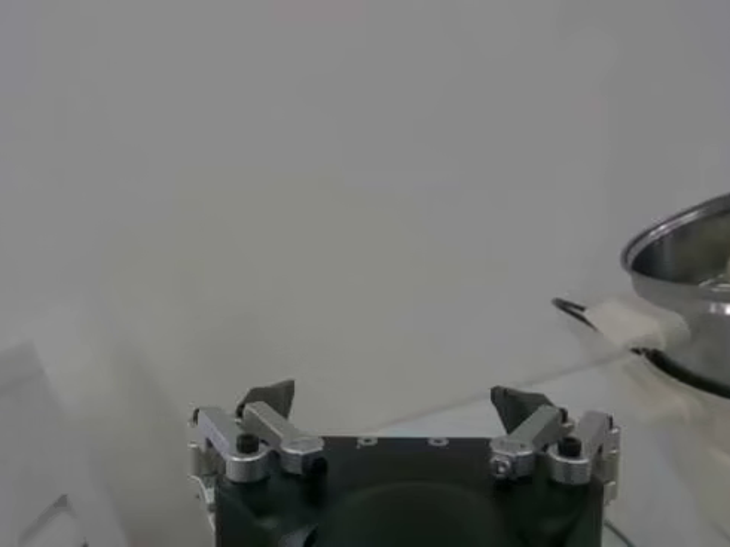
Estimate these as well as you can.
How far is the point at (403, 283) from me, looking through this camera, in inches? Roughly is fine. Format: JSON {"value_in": 26}
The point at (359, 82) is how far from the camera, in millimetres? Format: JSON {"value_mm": 623}
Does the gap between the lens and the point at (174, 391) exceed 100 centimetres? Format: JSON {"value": false}
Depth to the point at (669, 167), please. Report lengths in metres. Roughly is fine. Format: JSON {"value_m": 0.62}
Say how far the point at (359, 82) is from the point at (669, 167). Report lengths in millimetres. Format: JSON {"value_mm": 410}
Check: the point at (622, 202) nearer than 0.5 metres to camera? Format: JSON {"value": false}
